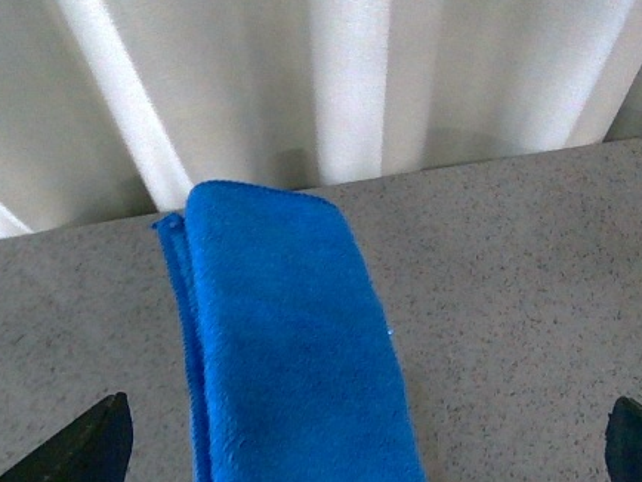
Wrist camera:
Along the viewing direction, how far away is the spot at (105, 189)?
That's 503 mm.
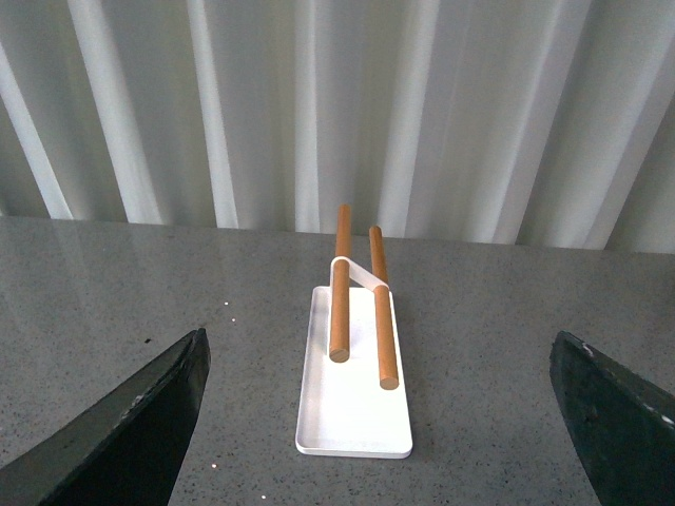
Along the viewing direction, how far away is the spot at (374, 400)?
That's 428 mm.
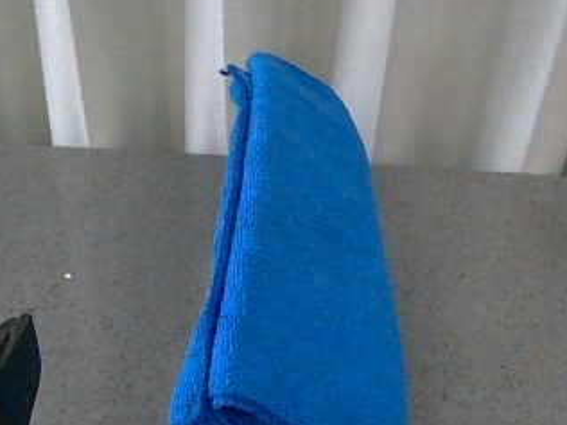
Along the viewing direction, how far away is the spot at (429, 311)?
That's 545 mm.
